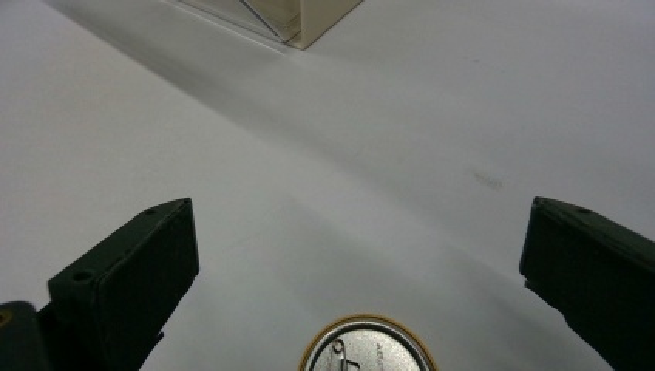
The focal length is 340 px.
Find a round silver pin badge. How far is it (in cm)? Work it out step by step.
Pixel: (366, 343)
Edge pixels: (311, 343), (420, 343)
Span in pixels = 420 − 311 = 109 px
Actual span ≈ 3.5 cm
Depth = focal length × actual span ÷ span in pixels = 340 × 3.5 ÷ 109 = 10.9 cm
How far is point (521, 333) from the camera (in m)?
0.104
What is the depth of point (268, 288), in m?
0.124
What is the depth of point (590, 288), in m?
0.069
